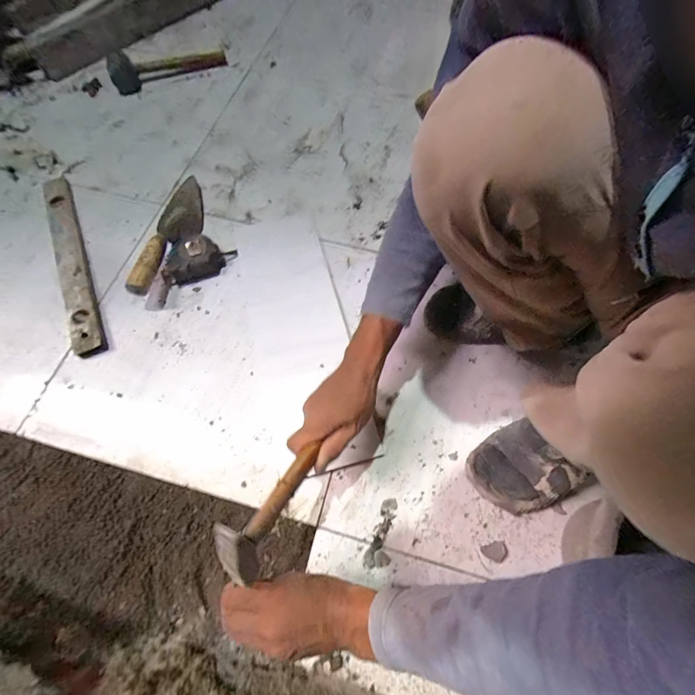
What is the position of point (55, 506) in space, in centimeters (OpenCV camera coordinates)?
(-43.6, 23.7, 50.6)

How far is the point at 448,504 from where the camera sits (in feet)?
1.650

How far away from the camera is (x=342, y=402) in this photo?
409mm

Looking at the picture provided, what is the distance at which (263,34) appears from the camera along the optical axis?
1022 mm

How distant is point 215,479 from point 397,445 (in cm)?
28.4

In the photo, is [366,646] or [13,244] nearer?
[366,646]

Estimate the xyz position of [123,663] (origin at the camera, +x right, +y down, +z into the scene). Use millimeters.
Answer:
(-243, 342, 367)

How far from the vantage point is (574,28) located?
192 mm

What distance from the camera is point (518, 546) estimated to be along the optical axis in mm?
480

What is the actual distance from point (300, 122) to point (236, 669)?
1.084 m

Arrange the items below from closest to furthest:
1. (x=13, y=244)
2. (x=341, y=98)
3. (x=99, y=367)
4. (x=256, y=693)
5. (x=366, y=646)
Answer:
1. (x=366, y=646)
2. (x=256, y=693)
3. (x=99, y=367)
4. (x=13, y=244)
5. (x=341, y=98)

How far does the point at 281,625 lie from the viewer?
0.336 m

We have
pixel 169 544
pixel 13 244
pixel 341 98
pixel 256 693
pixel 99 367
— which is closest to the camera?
pixel 256 693

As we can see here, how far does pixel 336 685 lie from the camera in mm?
417

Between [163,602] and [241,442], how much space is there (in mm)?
225

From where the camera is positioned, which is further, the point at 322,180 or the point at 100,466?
the point at 322,180

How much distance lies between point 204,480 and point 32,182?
811 millimetres

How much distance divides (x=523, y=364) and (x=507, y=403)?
0.264 feet

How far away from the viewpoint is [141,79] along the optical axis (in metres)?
0.905

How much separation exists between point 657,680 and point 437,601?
16.4cm

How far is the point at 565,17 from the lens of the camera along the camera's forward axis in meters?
0.193

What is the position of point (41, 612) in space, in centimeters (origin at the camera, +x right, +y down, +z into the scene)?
(-39.8, 34.5, 44.0)
